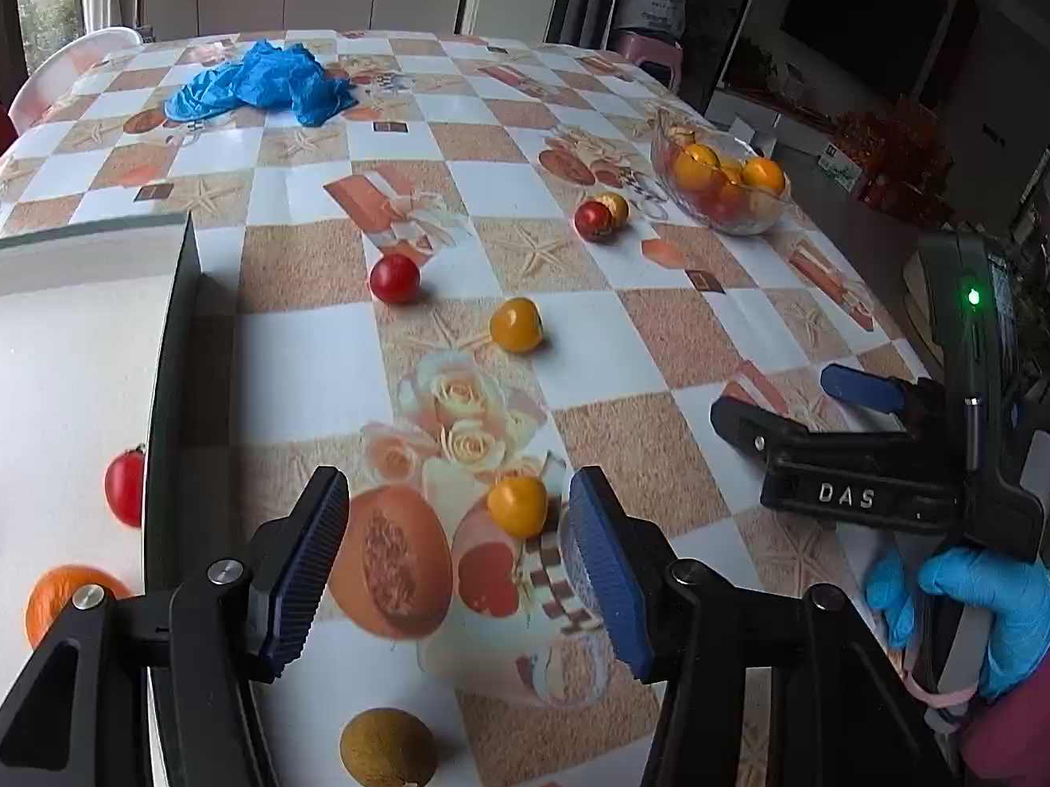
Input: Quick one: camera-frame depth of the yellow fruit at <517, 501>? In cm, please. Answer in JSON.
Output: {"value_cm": 15.5}
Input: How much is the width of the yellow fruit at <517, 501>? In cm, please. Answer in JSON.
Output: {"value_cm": 2.0}
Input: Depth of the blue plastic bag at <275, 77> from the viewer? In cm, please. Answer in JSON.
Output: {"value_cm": 32.8}
